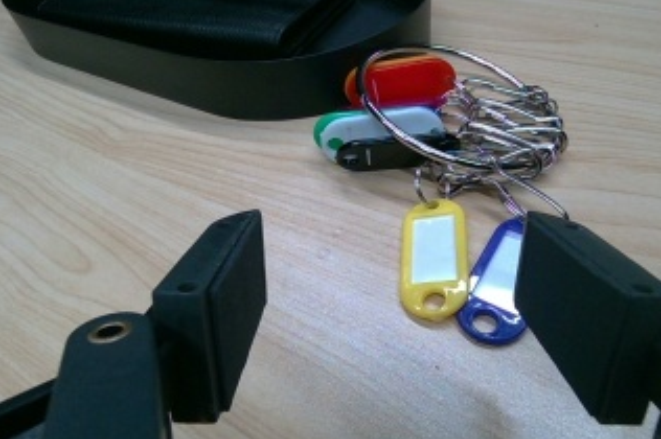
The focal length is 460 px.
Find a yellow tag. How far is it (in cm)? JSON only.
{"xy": [434, 291], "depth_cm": 13.9}
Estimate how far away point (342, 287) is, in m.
0.148
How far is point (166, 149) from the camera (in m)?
0.209
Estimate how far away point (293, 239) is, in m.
0.164
